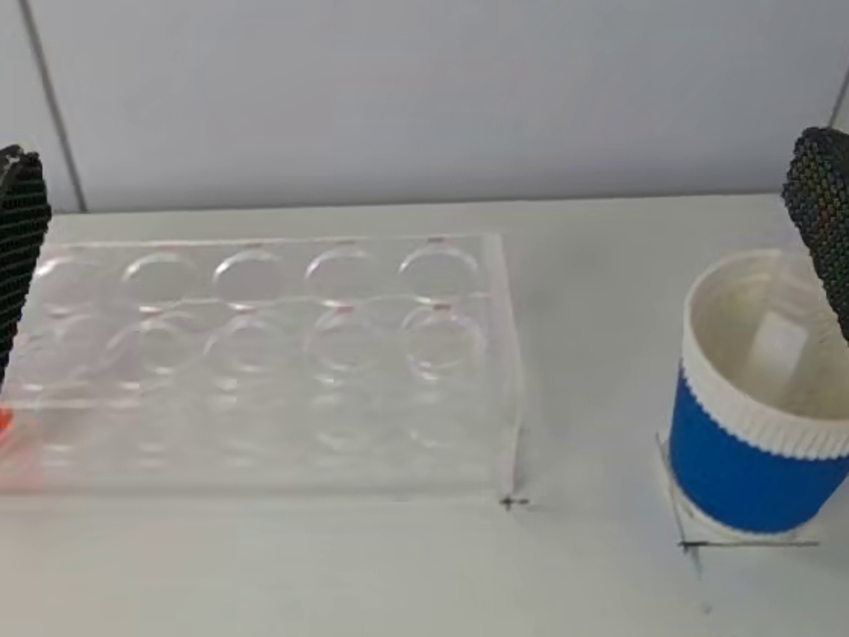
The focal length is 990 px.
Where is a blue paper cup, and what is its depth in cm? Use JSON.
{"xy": [767, 445], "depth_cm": 32.1}
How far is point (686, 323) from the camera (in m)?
0.336
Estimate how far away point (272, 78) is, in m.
0.486
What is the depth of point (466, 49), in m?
0.477
